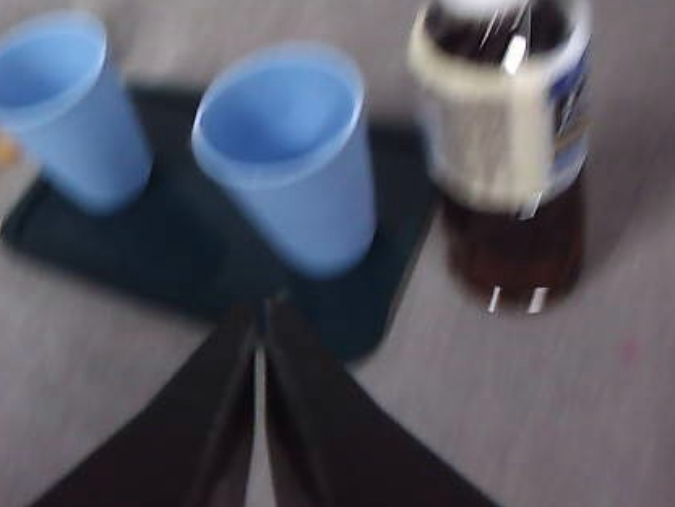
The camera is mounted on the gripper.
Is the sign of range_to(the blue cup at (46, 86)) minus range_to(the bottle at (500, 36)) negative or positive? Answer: Positive
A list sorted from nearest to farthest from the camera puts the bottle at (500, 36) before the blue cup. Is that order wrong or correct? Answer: Correct
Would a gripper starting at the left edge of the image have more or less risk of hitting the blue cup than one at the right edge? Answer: More
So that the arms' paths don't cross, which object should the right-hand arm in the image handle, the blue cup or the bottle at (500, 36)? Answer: The bottle
